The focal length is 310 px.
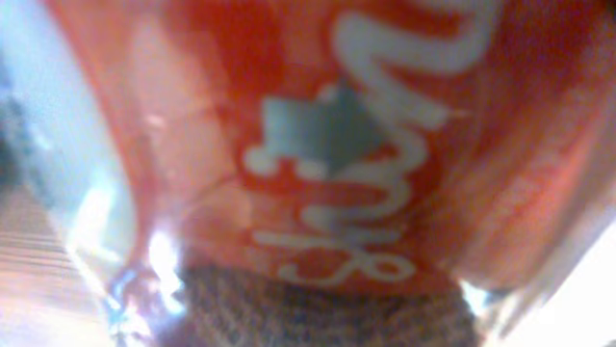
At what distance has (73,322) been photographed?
0.324m

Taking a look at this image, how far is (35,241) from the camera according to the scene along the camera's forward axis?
27.3 cm

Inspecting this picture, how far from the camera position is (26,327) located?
0.380m

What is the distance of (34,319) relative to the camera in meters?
0.360
